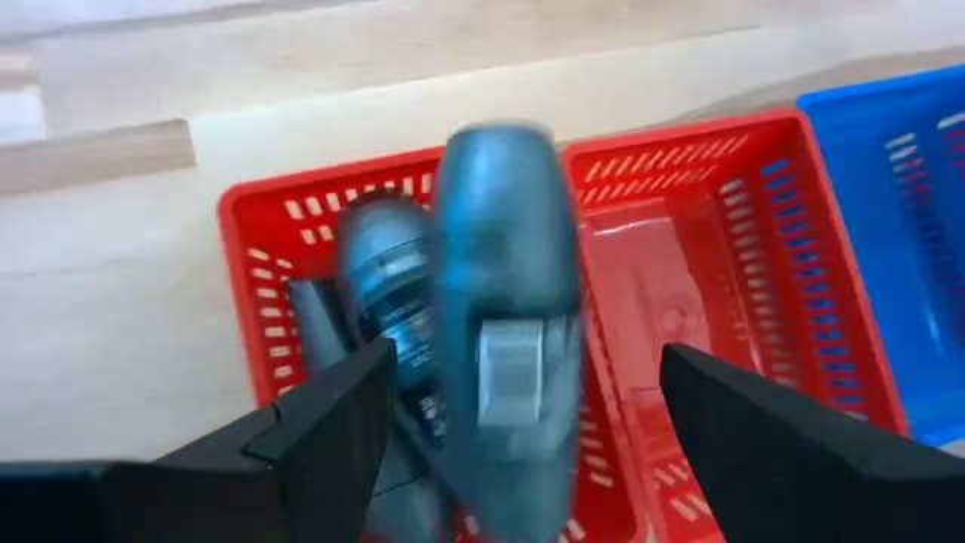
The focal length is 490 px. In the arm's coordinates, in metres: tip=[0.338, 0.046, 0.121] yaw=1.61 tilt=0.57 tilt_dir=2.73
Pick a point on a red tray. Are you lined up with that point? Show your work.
Red tray: pixel (698, 284)
Spot straight below the gripper: (444, 359)
Gap right in the image ≈ 0.131 m
Gap up in the image ≈ 0.037 m
Image right, in the arm's axes = (cos(yaw), sin(yaw)) = (cos(1.61), sin(1.61)) = (-0.039, 0.999)
Image up, in the arm's axes = (-sin(yaw), cos(yaw)) = (-0.999, -0.039)
Move = gap right * image right + gap up * image up = 0.131 * (-0.039, 0.999) + 0.037 * (-0.999, -0.039) = (-0.042, 0.129) m
Target = tip + move = (0.338, 0.046) + (-0.042, 0.129) = (0.296, 0.175) m
Length of the move = sqrt((-0.042)^2 + 0.129^2) = 0.136 m
Lined up (within 0.02 m)? 0.136 >= 0.02, so no
